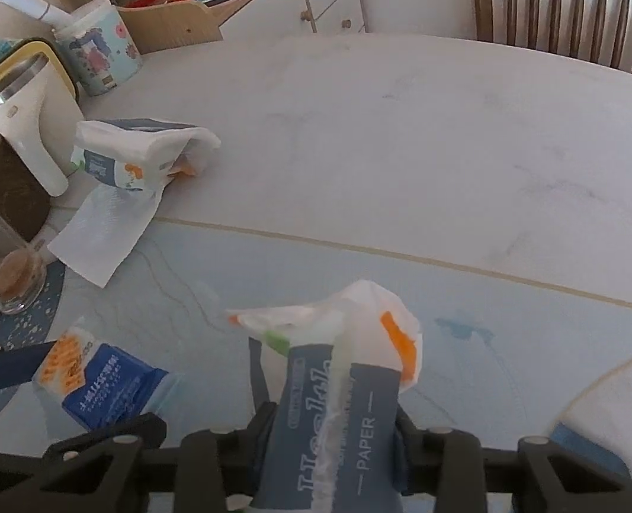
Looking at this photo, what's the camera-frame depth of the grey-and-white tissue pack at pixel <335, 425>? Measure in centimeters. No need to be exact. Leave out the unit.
10
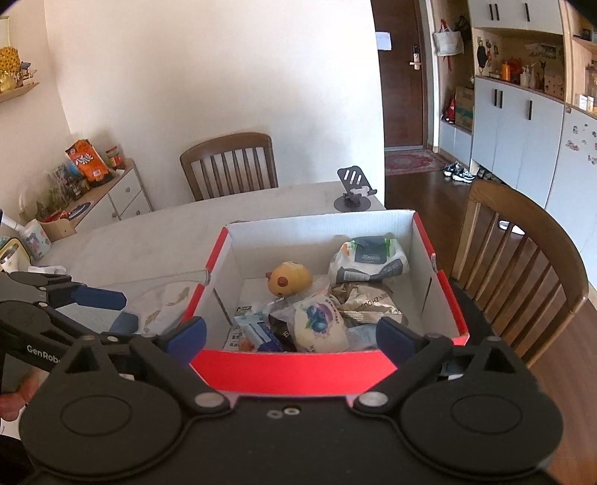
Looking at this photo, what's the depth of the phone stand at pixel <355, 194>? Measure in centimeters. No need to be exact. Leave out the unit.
55
